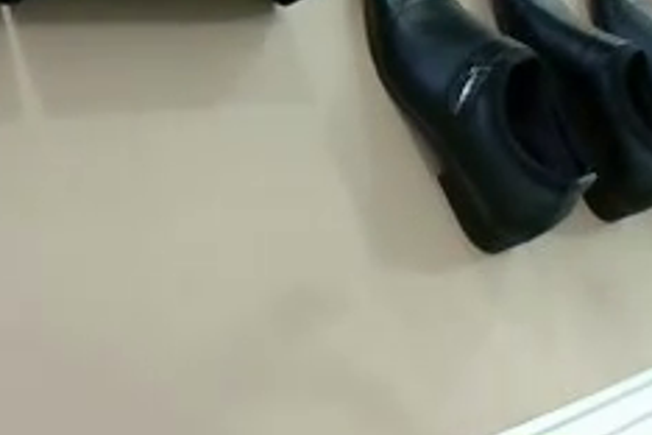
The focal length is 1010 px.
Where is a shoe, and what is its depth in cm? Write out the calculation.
Position in the image: (472, 87)
Opposite edges: (410, 120), (532, 52)
Apparent size = √((532 − 410)² + (120 − 52)²) = 140 px
Actual size ≈ 10.6 cm
Distance from the camera = focal length × actual size ÷ apparent size = 1010 × 10.6 ÷ 140 = 76.5 cm
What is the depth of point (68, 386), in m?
0.554
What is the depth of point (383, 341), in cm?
67.4
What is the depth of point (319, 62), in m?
0.757
